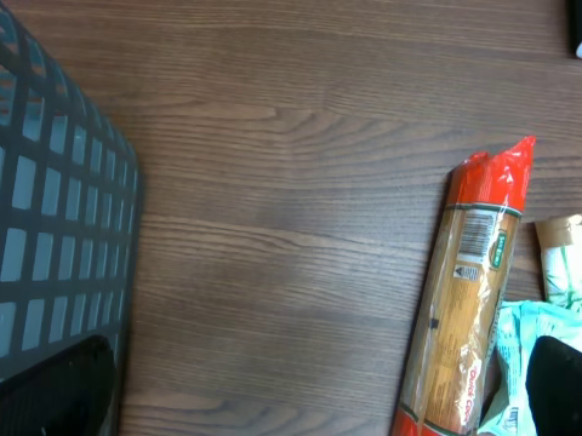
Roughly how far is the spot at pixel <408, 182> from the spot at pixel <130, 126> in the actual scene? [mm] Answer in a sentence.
Between the spot at pixel <408, 182> and the spot at pixel <130, 126>, the distance is 285 mm.

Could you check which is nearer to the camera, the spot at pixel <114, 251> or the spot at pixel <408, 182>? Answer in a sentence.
Between the spot at pixel <114, 251> and the spot at pixel <408, 182>, the one closer to the camera is the spot at pixel <114, 251>.

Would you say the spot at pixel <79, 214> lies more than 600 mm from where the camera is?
no

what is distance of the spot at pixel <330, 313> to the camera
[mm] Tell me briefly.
The spot at pixel <330, 313> sits 368 mm from the camera.

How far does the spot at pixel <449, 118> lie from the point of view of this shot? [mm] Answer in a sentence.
The distance between the lens and the spot at pixel <449, 118> is 388 mm.

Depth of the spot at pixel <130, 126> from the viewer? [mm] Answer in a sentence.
Measured from the camera, the spot at pixel <130, 126> is 409 mm away.

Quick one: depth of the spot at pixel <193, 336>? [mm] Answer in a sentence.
Relative to the camera, the spot at pixel <193, 336> sits at a depth of 374 mm.

